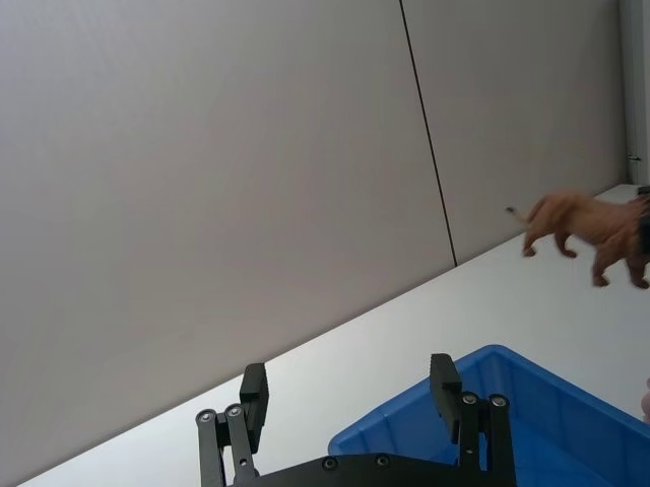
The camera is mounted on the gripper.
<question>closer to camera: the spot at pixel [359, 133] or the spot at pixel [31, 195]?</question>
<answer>The spot at pixel [31, 195]</answer>
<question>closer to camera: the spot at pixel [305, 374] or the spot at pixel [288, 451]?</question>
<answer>The spot at pixel [288, 451]</answer>
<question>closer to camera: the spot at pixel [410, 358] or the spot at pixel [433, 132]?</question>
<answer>The spot at pixel [410, 358]</answer>
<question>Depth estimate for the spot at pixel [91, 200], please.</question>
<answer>17.7in</answer>
